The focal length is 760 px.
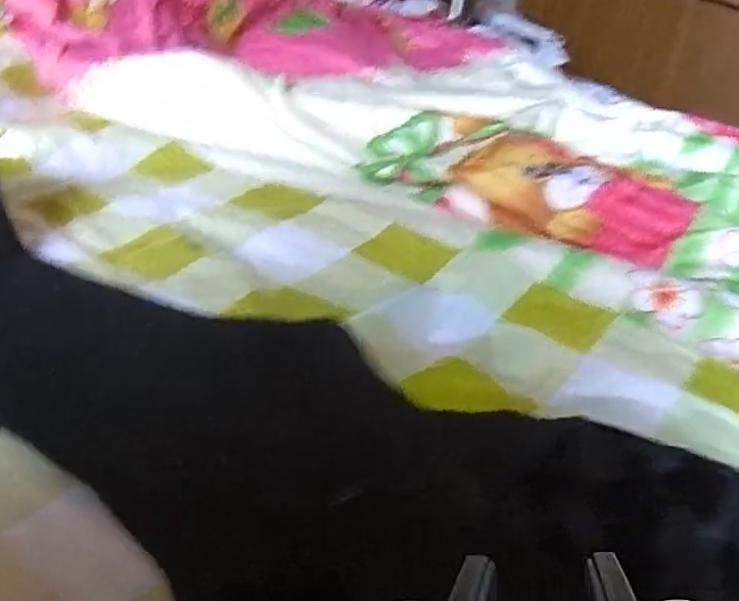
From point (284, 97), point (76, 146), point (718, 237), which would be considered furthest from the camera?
point (284, 97)

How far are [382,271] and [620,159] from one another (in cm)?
45.1

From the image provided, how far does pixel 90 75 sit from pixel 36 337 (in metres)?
0.427

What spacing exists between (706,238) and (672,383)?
192mm

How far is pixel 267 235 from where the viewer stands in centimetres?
49.1

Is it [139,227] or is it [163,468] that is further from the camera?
[139,227]

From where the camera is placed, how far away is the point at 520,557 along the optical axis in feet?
0.818

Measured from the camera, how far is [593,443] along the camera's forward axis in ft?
1.009

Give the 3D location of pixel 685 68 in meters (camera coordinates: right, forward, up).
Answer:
(0.886, 2.037, 0.701)

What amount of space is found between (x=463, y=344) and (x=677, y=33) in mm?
1999

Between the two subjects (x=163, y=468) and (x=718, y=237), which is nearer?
(x=163, y=468)

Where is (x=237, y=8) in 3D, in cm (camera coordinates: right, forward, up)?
(-18.2, 93.2, 37.4)

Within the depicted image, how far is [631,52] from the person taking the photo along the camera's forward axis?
2.132 m

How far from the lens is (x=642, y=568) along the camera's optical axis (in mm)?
255

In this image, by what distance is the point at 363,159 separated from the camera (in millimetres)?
632

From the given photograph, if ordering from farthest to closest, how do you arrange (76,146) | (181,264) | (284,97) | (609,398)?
1. (284,97)
2. (76,146)
3. (181,264)
4. (609,398)

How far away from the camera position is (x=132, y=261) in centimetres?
44.2

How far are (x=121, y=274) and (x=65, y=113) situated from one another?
0.999 feet

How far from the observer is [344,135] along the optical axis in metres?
0.654

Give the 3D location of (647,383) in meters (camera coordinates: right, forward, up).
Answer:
(0.144, 0.378, -0.042)

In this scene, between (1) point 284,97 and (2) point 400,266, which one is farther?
(1) point 284,97

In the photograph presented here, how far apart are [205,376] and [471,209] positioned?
0.305 metres

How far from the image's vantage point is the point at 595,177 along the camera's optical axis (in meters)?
0.585
